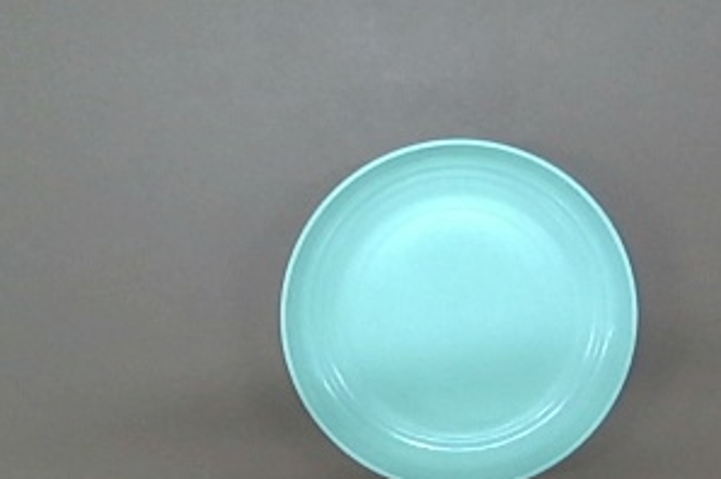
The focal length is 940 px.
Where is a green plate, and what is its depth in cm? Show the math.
Location: (458, 318)
Edges: (281, 315), (635, 315)
Size in the image = 635 − 281 = 354 px
Actual size ≈ 19.6 cm
Depth = focal length × actual size / size in the image = 940 × 19.6 / 354 = 52.0 cm
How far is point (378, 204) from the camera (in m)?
0.529
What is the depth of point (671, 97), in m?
0.533
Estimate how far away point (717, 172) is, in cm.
53.8
